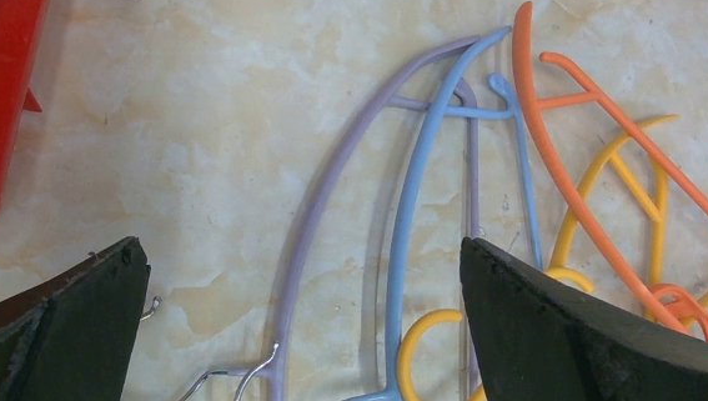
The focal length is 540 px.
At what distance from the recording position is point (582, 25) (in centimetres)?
39.1

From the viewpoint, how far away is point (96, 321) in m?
0.11

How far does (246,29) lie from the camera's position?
0.30 metres

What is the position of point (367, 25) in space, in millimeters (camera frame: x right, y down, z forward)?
(8, -108, 331)

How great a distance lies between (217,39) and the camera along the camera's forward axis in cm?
29.7

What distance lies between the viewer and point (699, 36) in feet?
1.41

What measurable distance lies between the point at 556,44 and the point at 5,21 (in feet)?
1.09

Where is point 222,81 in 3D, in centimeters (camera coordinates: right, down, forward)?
(-7.4, -6.6, 29.4)

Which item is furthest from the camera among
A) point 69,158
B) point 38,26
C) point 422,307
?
point 422,307

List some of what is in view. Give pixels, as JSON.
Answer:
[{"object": "light blue hanger", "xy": [407, 207]}, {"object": "lavender hanger", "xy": [314, 207]}]

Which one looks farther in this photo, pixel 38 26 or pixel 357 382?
pixel 357 382

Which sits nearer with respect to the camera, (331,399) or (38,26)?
(38,26)

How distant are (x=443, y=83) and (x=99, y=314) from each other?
0.26 meters

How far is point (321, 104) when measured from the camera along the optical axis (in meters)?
0.31

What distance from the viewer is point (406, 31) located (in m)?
0.34

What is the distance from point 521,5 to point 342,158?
15.7 centimetres

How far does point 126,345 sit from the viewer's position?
5.10 inches

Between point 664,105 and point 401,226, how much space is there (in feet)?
0.78
